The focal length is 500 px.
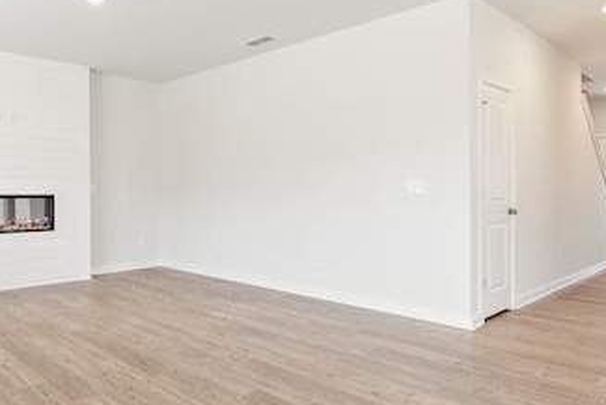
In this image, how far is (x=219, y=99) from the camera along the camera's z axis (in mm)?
6490

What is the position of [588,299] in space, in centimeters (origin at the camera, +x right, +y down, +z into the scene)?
(282, 99, 579)

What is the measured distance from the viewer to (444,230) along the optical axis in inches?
180

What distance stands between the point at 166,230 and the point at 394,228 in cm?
371

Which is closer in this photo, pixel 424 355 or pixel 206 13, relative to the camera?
pixel 424 355

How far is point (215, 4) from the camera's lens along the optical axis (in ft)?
13.9

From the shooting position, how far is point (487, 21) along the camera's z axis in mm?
4680

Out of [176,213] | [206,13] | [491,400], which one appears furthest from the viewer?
[176,213]

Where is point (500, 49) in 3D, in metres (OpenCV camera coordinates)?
(1.72, -1.39, 4.94)

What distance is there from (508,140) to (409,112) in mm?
1041

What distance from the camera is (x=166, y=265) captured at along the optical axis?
7.21 meters

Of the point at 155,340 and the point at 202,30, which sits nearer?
the point at 155,340

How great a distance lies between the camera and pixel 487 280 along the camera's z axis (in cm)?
473

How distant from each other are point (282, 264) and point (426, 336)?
2075 millimetres

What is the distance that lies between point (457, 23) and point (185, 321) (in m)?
3.42

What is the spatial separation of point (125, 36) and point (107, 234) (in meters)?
2.92

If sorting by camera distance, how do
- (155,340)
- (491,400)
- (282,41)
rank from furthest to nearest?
(282,41) > (155,340) > (491,400)

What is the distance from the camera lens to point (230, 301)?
16.8 feet

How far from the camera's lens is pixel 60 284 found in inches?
221

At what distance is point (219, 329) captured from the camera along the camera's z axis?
13.4ft

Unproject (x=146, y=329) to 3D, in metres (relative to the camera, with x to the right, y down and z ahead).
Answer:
(-1.32, 1.06, 3.97)

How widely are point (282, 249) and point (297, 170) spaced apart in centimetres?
93

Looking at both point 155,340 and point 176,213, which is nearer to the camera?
point 155,340
